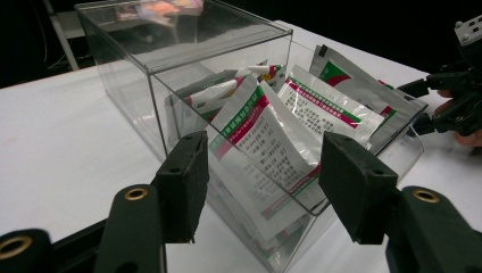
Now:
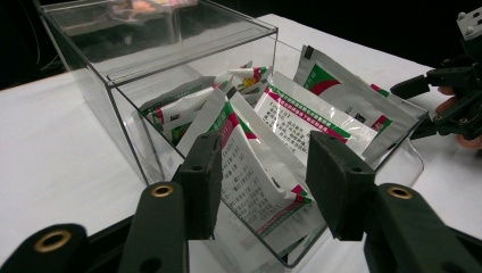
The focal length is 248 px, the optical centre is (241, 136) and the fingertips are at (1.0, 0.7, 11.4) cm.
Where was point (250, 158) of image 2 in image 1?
[278, 132]
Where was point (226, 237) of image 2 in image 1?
[249, 208]
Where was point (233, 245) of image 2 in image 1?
[255, 215]
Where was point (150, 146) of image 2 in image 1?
[176, 131]
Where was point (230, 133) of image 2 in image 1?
[260, 113]
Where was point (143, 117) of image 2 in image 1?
[176, 103]
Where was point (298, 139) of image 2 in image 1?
[314, 123]
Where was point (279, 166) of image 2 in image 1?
[299, 144]
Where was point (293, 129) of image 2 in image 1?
[310, 115]
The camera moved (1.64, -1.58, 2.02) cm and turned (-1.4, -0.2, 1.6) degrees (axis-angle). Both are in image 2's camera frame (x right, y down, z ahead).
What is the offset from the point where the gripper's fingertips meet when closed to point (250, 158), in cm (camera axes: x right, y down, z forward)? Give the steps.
In image 1: (278, 132)
Lens distortion: small
With the camera's turn undone = (278, 132) rotated by (1.4, 0.2, -1.6) degrees = (279, 125)
Disparity in y = 125 - 158 = -33 px
Pixels from centre = 125 - 136 = -11 px
Depth = (focal length × move down - pixels from centre × move ahead) / disparity = (248 × (-1.58) - (-11) × 2.02) / (-33) = (-391.84 - (-22.22)) / (-33) = -369.62 / (-33) = 11.2 cm
Right of the camera = (x - centre x) × depth / focal length = (250 - 241) × 11.2 / 248 = 0.4 cm
Down from the camera = (y - centre y) × depth / focal length = (158 - 136) × 11.2 / 248 = 1.0 cm
Offset = (right, down, depth) - fingertips = (0.4, 1.0, 11.2) - (1.0, 0.7, 11.4) = (-0.6, 0.3, -0.2) cm
If I closed now, would that point be between the fingertips? yes
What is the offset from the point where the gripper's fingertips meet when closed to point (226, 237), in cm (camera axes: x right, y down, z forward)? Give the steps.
In image 1: (249, 208)
Lens distortion: small
With the camera's turn undone = (249, 208) rotated by (1.4, 0.2, -1.6) degrees = (252, 201)
Disparity in y = 201 - 237 = -36 px
Pixels from centre = 201 - 136 = 65 px
Depth = (focal length × move down - pixels from centre × move ahead) / disparity = (248 × (-1.58) - 65 × 2.02) / (-36) = (-391.84 - 131.3) / (-36) = -523.14 / (-36) = 14.5 cm
Right of the camera = (x - centre x) × depth / focal length = (226 - 241) × 14.5 / 248 = -0.9 cm
Down from the camera = (y - centre y) × depth / focal length = (237 - 136) × 14.5 / 248 = 5.9 cm
Offset = (right, down, depth) - fingertips = (-0.9, 5.9, 14.5) - (1.0, 0.7, 11.4) = (-1.9, 5.2, 3.1) cm
If I closed now, would that point be between the fingertips? no
